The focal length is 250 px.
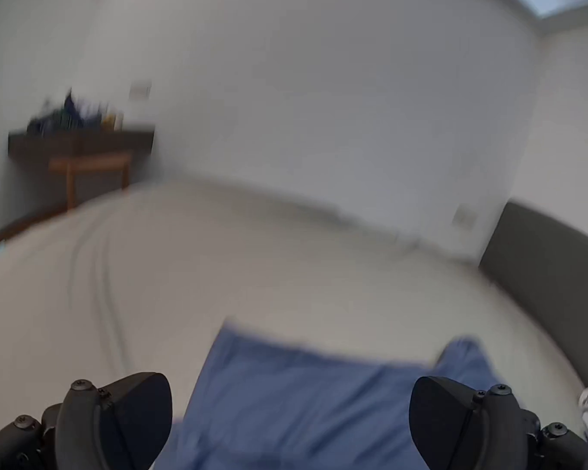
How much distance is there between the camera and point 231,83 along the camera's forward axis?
118.1 cm

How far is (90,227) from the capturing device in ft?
1.83

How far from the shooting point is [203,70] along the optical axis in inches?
45.54

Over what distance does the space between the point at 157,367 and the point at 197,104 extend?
1.39 metres

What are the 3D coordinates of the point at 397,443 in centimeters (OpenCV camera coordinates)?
(15.4, 30.1, 25.1)

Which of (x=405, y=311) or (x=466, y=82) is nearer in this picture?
(x=405, y=311)

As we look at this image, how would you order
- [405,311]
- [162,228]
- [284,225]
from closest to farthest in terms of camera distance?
[405,311]
[162,228]
[284,225]

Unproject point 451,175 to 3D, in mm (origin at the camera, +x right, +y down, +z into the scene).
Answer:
(913, -367, 1233)

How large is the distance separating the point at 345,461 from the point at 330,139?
131.1cm

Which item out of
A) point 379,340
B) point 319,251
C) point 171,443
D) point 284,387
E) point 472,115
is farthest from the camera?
point 472,115

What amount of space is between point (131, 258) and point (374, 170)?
1.21 m

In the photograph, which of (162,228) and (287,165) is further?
(287,165)

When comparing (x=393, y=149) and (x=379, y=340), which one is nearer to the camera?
(x=379, y=340)

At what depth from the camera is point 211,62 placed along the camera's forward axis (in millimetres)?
1138

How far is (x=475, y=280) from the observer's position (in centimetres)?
103.7

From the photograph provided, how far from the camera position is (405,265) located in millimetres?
926

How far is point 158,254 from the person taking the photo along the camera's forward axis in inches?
21.55

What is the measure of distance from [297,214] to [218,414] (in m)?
0.95

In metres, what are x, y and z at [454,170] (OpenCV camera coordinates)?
(0.931, -0.398, 1.219)

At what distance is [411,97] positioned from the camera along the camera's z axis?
1.12 metres

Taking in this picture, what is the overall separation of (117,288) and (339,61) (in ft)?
4.49

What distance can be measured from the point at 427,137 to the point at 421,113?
0.447 ft

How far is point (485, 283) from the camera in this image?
3.484 feet
